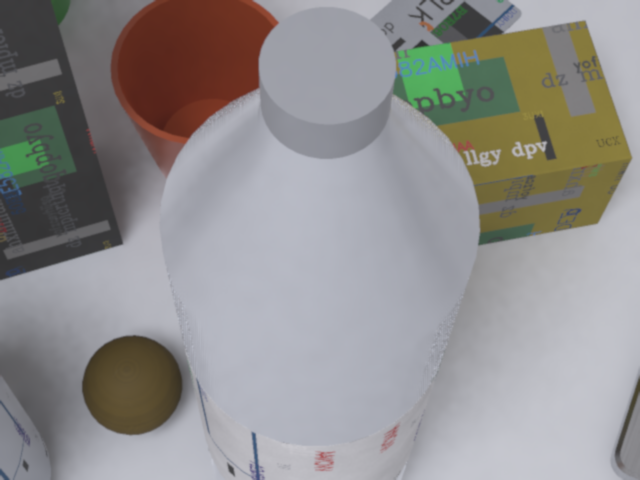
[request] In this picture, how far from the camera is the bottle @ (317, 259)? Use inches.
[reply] 12.2
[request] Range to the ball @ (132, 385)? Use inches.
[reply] 20.8
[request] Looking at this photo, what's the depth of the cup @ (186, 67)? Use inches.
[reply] 23.8
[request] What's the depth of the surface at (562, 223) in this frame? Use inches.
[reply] 23.5
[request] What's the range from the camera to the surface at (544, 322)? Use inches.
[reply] 23.1
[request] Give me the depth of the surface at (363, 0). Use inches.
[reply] 25.9
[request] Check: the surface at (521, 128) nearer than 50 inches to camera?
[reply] Yes
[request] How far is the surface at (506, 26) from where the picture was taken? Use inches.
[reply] 25.6
